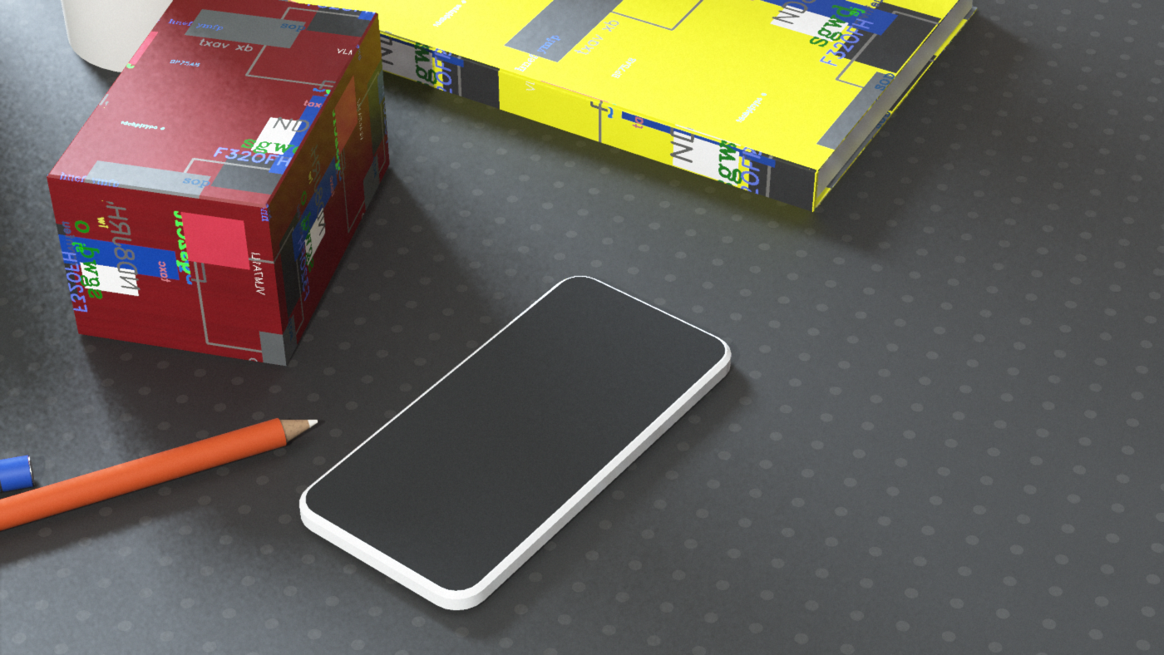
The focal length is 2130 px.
Which is farther from the spot the photo was taken from, the box near (224, 177) or the surface at (385, 72)? Reply in plain English.
In terms of distance to the camera, between the box near (224, 177) and the surface at (385, 72) the larger belongs to the surface at (385, 72).
Roughly how far is the surface at (776, 171) from the surface at (431, 105) in the actual scene (centimetres)? Reply in plain English.
The direct distance between the surface at (776, 171) and the surface at (431, 105) works out to 15.0 cm.
depth of the surface at (776, 171)
(Unit: centimetres) Reply in plain English.
From where the picture was taken, the surface at (776, 171) is about 80.8 cm away.
